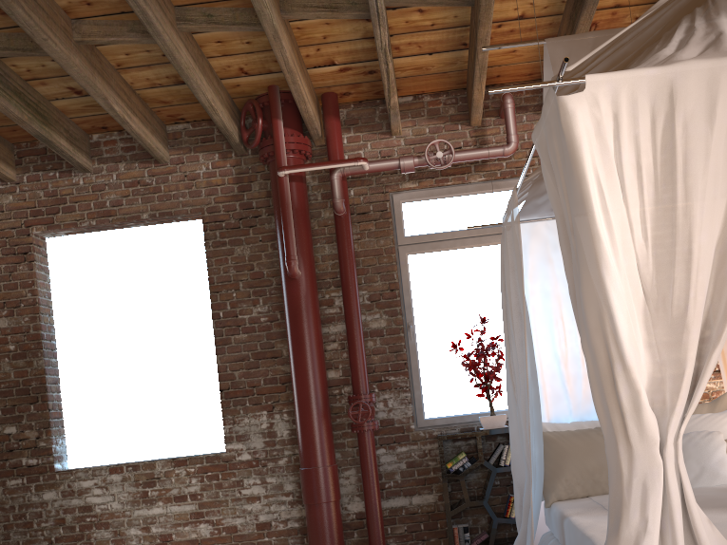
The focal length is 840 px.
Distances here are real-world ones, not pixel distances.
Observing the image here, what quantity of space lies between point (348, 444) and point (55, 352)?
7.91ft

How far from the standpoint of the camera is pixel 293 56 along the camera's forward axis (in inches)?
206

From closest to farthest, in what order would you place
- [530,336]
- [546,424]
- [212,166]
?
[530,336]
[546,424]
[212,166]

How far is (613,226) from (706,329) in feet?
1.55

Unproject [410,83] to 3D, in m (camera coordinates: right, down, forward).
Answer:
(0.33, -1.35, 6.23)

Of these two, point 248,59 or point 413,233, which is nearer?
point 248,59

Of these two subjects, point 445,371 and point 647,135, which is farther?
point 445,371

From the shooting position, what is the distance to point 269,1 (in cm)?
455

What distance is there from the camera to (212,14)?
5010 millimetres

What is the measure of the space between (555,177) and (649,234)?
0.42 m

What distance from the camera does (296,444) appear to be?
6147mm

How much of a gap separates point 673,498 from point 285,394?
4.01 meters

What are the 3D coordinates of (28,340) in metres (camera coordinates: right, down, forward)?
(-2.50, 0.52, 6.45)

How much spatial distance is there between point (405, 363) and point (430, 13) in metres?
2.39

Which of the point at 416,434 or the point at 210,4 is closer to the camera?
the point at 210,4

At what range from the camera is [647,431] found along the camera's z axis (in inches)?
100

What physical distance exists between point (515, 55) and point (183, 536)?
4185 mm

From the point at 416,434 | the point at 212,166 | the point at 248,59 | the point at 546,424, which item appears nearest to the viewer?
the point at 546,424

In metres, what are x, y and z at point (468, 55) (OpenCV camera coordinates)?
(0.71, -1.45, 5.81)

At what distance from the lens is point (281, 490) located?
20.0 ft

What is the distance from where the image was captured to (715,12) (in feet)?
10.7

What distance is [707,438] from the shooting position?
4269 mm

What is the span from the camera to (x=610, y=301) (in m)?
2.59
